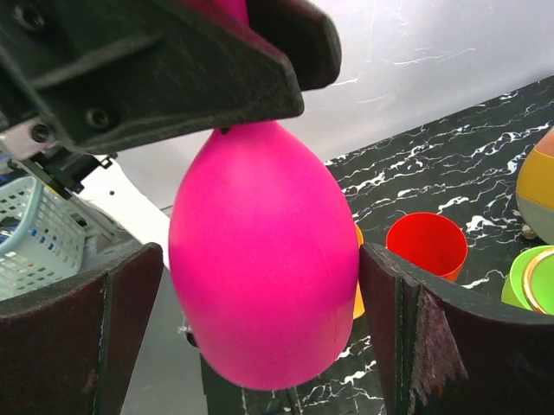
> Determine whether the red cup seen at 428,239 is within 0.6 m of the end-effector fingertips. (yes/no)
Yes
> Determine whether the cream-and-orange drum seen at 535,181 is within 0.2 m of the end-effector fingertips. (yes/no)
No
> Determine whether the green bowl seen at 508,291 is within 0.2 m of the end-effector fingertips. (yes/no)
No
